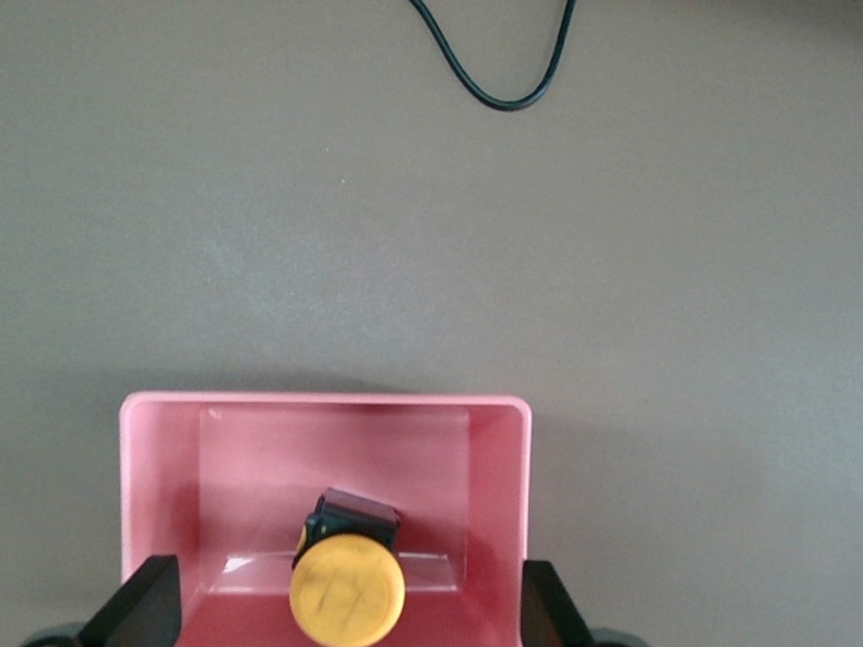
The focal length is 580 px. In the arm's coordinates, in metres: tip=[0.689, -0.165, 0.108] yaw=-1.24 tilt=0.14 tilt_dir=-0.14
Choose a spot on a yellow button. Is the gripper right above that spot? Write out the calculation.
Yellow button: at (345, 590)
Where the gripper would land: (355, 537)
Error right in the picture ~ -0.004 m
Error up in the picture ~ -0.017 m
Picture right, in the arm's axes = (cos(yaw), sin(yaw)) = (cos(-1.24), sin(-1.24)) = (0.325, -0.946)
Picture up, in the arm's axes = (-sin(yaw), cos(yaw)) = (0.946, 0.325)
Move = error right * picture right + error up * picture up = -0.004 * (0.325, -0.946) + (-0.017) * (0.946, 0.325) = (-0.017, -0.002) m
Target = tip + move = (0.689, -0.165) + (-0.017, -0.002) = (0.672, -0.167) m
Distance to move = sqrt((-0.017)**2 + (-0.002)**2) = 0.017 m
Lined up (within 0.02 m)? 0.017 < 0.02, so yes
